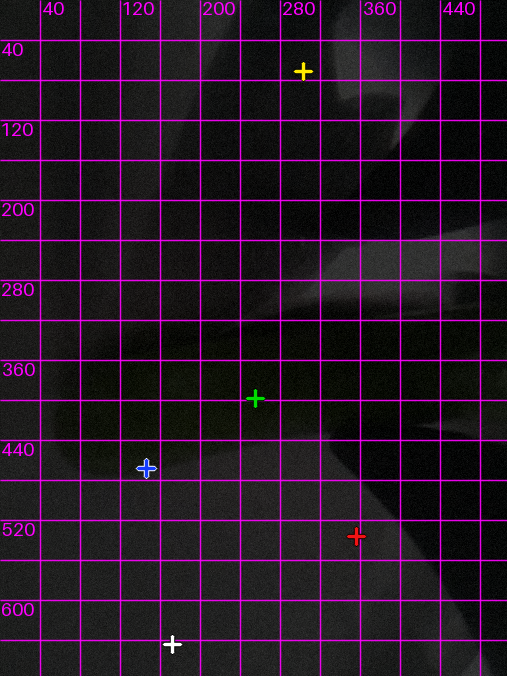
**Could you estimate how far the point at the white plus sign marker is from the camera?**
13.6 cm

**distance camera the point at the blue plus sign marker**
10.6 cm

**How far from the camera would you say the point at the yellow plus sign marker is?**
10.8 cm

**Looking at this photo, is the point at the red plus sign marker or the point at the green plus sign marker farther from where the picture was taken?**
the point at the red plus sign marker

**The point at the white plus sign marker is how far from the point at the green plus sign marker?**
7.8 cm

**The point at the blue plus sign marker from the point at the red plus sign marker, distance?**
6.7 cm

